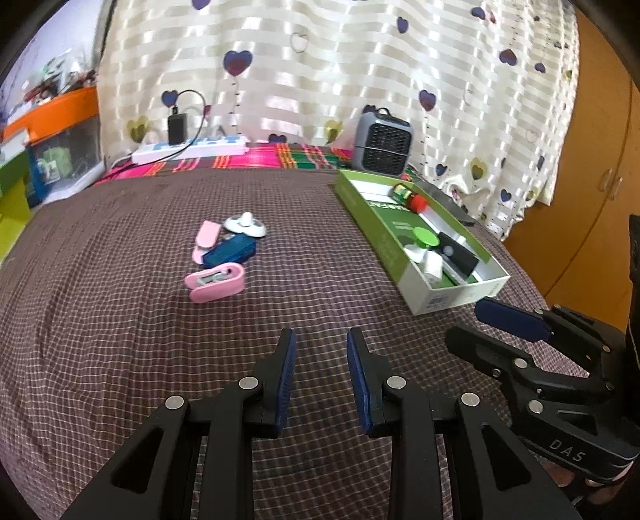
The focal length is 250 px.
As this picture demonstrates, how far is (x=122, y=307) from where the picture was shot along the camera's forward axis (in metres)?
0.155

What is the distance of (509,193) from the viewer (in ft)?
2.179

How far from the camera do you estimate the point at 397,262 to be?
22.6 centimetres

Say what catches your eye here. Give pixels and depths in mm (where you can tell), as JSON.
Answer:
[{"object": "white round knob", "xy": [245, 222], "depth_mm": 231}, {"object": "wooden wardrobe", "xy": [592, 160]}, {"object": "green-and-white box", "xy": [424, 297], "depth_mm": 193}, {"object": "blue flat case", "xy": [229, 251], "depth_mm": 206}]

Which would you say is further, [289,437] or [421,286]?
[421,286]

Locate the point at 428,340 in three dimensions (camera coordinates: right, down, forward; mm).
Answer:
(92, 58, 189)

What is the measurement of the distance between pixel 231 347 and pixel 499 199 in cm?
95.8

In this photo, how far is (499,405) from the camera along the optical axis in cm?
14.5

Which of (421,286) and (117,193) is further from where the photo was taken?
(117,193)

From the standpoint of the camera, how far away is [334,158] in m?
0.512

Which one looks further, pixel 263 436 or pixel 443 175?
pixel 443 175

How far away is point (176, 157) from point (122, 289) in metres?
0.353

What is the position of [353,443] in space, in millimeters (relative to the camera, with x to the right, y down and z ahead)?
(21, 104, 123)

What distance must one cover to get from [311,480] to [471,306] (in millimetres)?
229

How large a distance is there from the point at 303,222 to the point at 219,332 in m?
0.166

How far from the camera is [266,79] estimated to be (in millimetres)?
403

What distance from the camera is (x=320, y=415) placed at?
133 mm

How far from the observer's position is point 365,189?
14.65 inches
